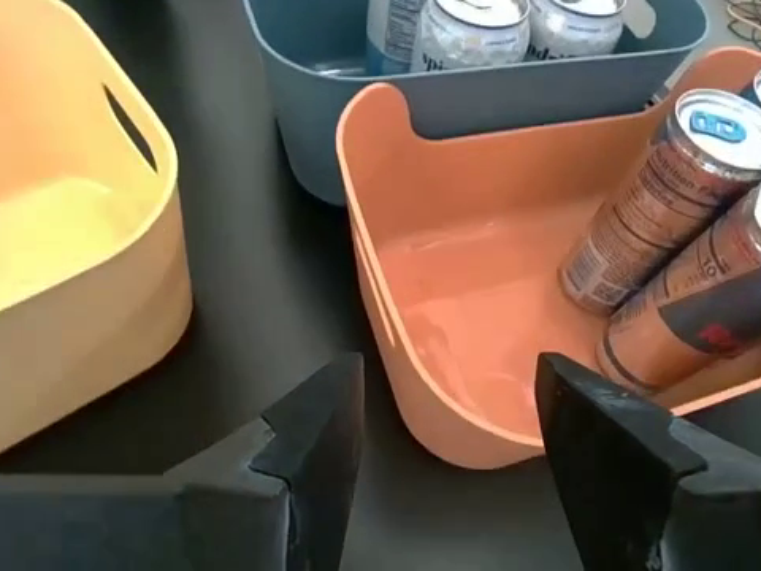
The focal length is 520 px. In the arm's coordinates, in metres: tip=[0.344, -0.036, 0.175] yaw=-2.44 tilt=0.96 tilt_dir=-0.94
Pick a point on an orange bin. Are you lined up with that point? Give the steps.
Orange bin: pixel (474, 206)
Going straight down, the gripper lands at: (385, 526)
Error right in the image ~ 0.053 m
Error up in the image ~ 0.188 m
Image right, in the arm's axes = (cos(yaw), sin(yaw)) = (cos(-2.44), sin(-2.44)) = (-0.764, -0.645)
Image up, in the arm's axes = (-sin(yaw), cos(yaw)) = (0.645, -0.764)
Move = error right * image right + error up * image up = 0.053 * (-0.764, -0.645) + 0.188 * (0.645, -0.764) = (0.081, -0.178) m
Target = tip + move = (0.344, -0.036) + (0.081, -0.178) = (0.425, -0.214) m
Length of the move = sqrt(0.081**2 + (-0.178)**2) = 0.196 m
Lined up (within 0.02 m)? 0.196 >= 0.02, so no
